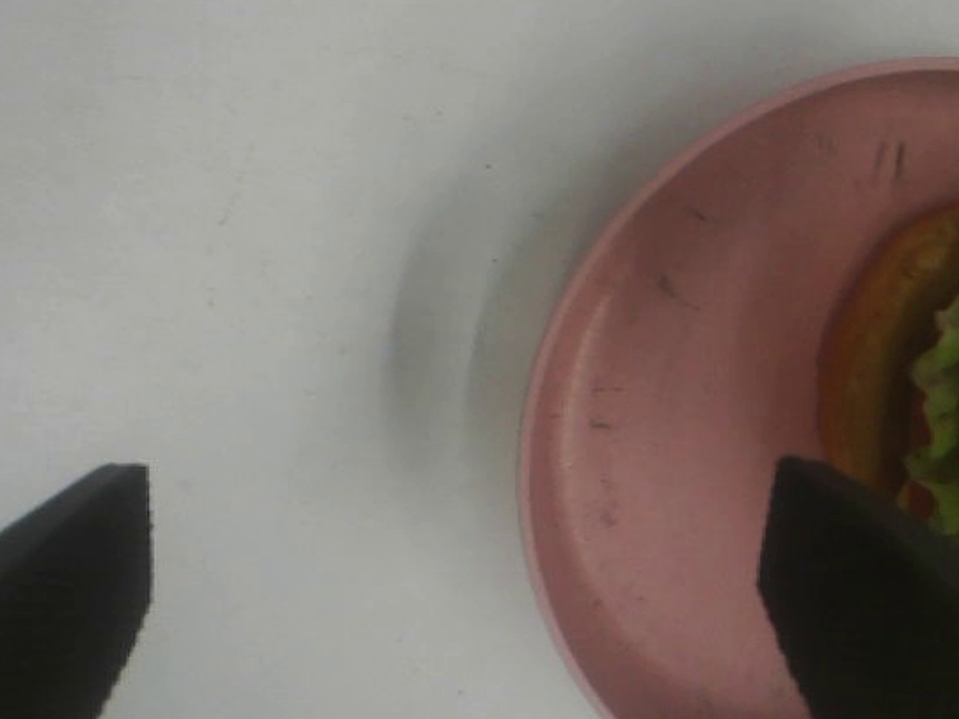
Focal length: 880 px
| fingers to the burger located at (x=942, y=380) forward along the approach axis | 8.8 cm |
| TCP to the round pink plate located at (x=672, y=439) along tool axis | 10.3 cm |
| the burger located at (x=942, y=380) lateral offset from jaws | 11.7 cm to the right |
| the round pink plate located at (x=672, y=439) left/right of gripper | right |
